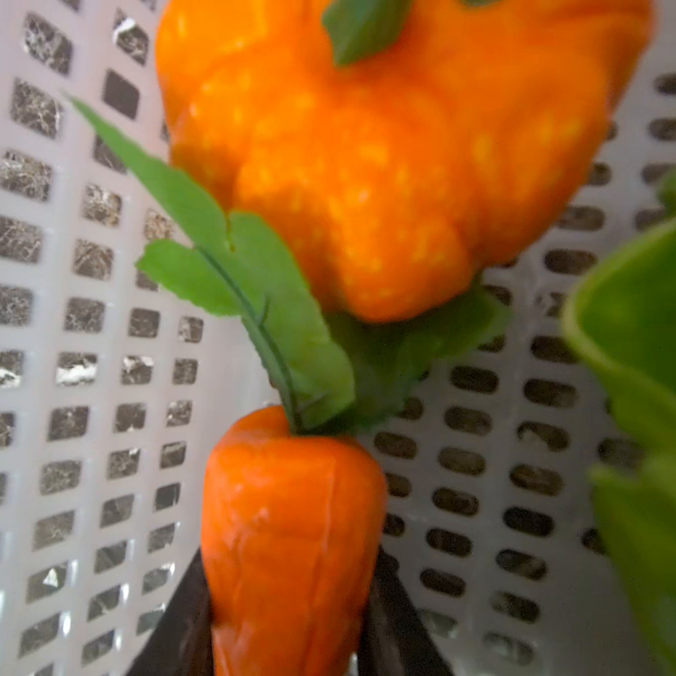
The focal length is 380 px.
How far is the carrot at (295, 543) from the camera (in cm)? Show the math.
Physical size ≈ 3.1 cm
Edge pixels: (201, 538), (377, 549)
Size in the image = √((377 - 201)² + (549 - 538)²) = 176 px
Depth = focal length × physical size / size in the image = 380 × 3.1 / 176 = 6.7 cm
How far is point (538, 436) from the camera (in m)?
0.089
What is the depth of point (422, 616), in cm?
9.5
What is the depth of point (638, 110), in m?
0.080
